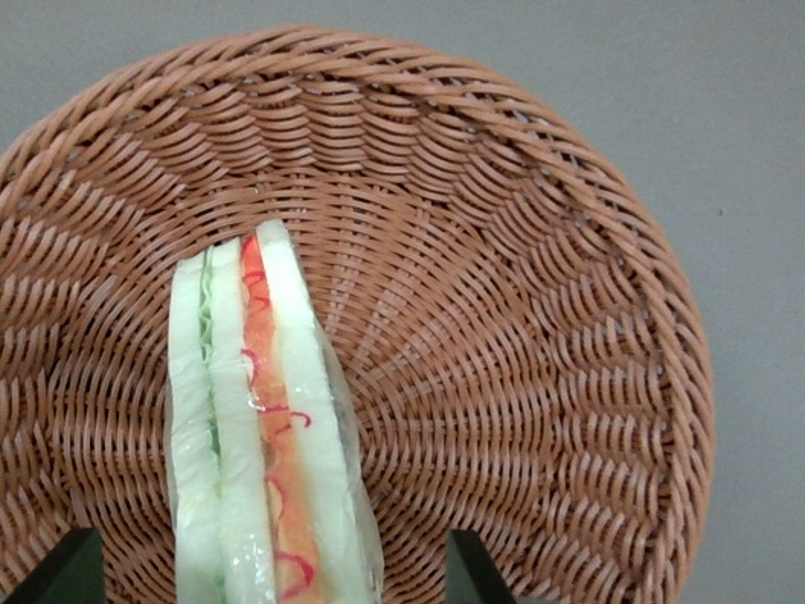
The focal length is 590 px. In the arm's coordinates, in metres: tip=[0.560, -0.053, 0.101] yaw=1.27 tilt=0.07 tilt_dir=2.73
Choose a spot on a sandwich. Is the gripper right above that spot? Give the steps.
Sandwich: pixel (266, 479)
Spot straight below the gripper: (278, 540)
Gap right in the picture ~ -0.004 m
Gap up in the picture ~ 0.019 m
Picture right, in the arm's axes = (cos(yaw), sin(yaw)) = (cos(1.27), sin(1.27)) = (0.296, 0.955)
Picture up, in the arm's axes = (-sin(yaw), cos(yaw)) = (-0.955, 0.296)
Move = gap right * picture right + gap up * picture up = -0.004 * (0.296, 0.955) + 0.019 * (-0.955, 0.296) = (-0.019, 0.002) m
New position = tip + move = (0.560, -0.053) + (-0.019, 0.002) = (0.541, -0.051) m
Length of the move = sqrt((-0.019)**2 + 0.002**2) = 0.019 m
Lined up (within 0.02 m)? 0.019 < 0.02, so yes
